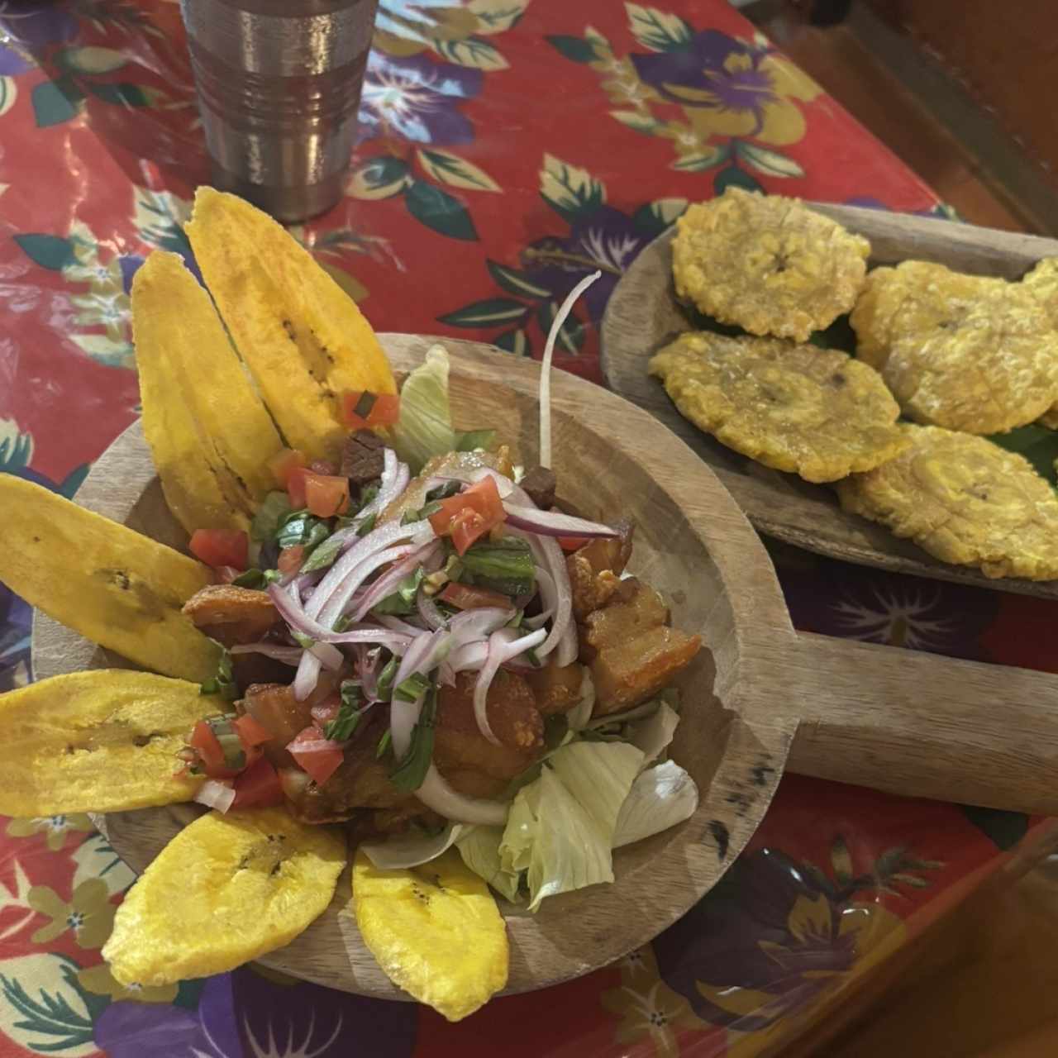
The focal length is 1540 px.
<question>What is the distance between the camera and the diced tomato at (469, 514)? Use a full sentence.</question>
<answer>The camera's distance to the diced tomato at (469, 514) comes out to 47.1 centimetres.</answer>
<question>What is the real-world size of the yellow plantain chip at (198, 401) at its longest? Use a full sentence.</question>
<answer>Measured end to end, the yellow plantain chip at (198, 401) is approximately 9.2 centimetres.</answer>
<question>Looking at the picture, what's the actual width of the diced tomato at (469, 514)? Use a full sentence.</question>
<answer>Side to side, the width of the diced tomato at (469, 514) is about 1.5 centimetres.</answer>
